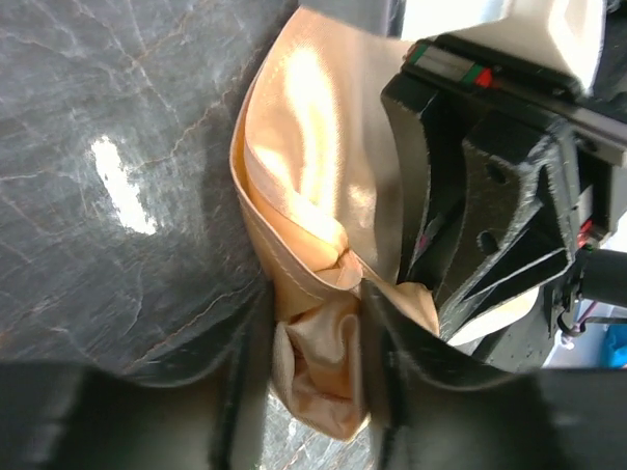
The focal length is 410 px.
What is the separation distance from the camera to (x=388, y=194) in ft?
0.614

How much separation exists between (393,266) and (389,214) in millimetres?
24

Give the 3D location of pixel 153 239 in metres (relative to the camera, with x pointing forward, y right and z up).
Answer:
(0.121, -0.047, -0.001)

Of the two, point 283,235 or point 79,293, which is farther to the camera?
point 283,235

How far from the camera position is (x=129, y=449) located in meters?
0.040

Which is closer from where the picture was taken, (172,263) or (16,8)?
(16,8)

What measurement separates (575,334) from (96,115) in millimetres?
542

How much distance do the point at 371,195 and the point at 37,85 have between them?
0.415 ft

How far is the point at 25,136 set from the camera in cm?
9.6

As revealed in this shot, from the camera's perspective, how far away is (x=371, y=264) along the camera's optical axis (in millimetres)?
187

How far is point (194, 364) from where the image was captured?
0.249 feet

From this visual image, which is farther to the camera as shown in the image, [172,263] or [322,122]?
[322,122]

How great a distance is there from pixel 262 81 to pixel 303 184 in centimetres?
3.9

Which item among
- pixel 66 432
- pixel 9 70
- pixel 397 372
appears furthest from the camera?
pixel 9 70

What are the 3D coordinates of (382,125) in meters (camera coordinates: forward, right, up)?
(0.179, 0.030, 0.048)

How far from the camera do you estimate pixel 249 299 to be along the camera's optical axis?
0.123 meters

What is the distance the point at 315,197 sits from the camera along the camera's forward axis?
15.8 centimetres

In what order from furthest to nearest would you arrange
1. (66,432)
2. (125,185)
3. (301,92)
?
(301,92) → (125,185) → (66,432)

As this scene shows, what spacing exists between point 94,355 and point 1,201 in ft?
0.155

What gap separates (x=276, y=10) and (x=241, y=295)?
99 millimetres

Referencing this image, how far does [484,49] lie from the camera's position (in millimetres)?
116

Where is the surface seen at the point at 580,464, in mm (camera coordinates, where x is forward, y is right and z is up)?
(28, 19, -16)

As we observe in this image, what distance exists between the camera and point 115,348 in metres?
0.118
